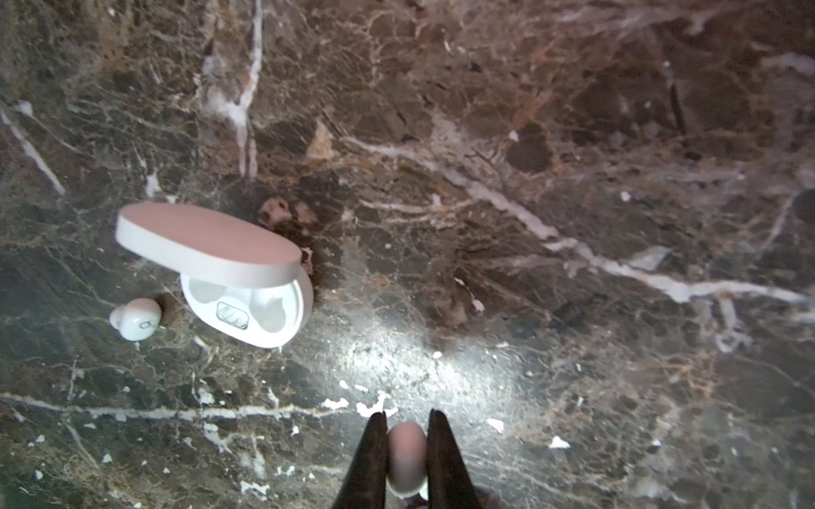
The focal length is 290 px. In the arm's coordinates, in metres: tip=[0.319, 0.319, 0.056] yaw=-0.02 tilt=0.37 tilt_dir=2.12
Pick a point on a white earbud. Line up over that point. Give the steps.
White earbud: pixel (406, 454)
Going straight down, the gripper lands at: (401, 427)
Error right in the picture ≈ 0.003 m
Error up in the picture ≈ -0.002 m
Picture right, in the arm's axes = (cos(yaw), sin(yaw)) = (cos(-0.02), sin(-0.02)) = (1.000, -0.020)
Picture up, in the arm's axes = (-sin(yaw), cos(yaw)) = (0.020, 1.000)
Move = error right · picture right + error up · picture up = 0.003 · (1.000, -0.020) + (-0.002) · (0.020, 1.000) = (0.003, -0.002) m
Target = tip + move = (0.319, 0.319) + (0.003, -0.002) = (0.322, 0.317) m
Distance to move = √(0.003² + (-0.002)²) = 0.004 m
Lined up before the move (within 0.02 m)? 0.004 < 0.02, so yes
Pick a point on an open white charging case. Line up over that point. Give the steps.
Open white charging case: pixel (246, 303)
Going straight down, the gripper lands at: (401, 427)
Error right in the picture ≈ -0.072 m
Error up in the picture ≈ 0.030 m
Picture right, in the arm's axes = (cos(yaw), sin(yaw)) = (cos(-0.02), sin(-0.02)) = (1.000, -0.020)
Picture up, in the arm's axes = (-sin(yaw), cos(yaw)) = (0.020, 1.000)
Move = error right · picture right + error up · picture up = -0.072 · (1.000, -0.020) + 0.030 · (0.020, 1.000) = (-0.071, 0.031) m
Target = tip + move = (0.319, 0.319) + (-0.071, 0.031) = (0.248, 0.350) m
Distance to move = √((-0.071)² + 0.031²) = 0.077 m
Lined up before the move (within 0.02 m)? 0.077 ≥ 0.02, so no
